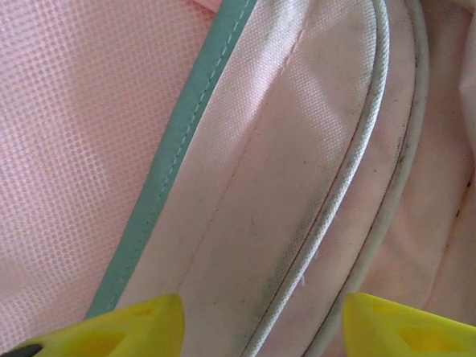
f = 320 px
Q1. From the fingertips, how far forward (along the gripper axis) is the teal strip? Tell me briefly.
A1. Around 0.039 m forward.

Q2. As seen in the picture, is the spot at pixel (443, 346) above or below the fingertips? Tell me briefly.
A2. In the picture, the spot at pixel (443, 346) is below the fingertips.

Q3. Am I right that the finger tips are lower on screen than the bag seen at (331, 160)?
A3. Yes.

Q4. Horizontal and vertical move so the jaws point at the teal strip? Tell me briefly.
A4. Move 0.010 m left and 0.078 m up.

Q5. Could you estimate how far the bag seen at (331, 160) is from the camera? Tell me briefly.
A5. The depth is 0.102 m.

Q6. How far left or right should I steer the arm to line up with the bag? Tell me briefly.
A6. Estimate: 0.022 m right.

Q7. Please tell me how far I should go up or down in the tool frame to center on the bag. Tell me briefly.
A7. Target offset 0.037 m up.

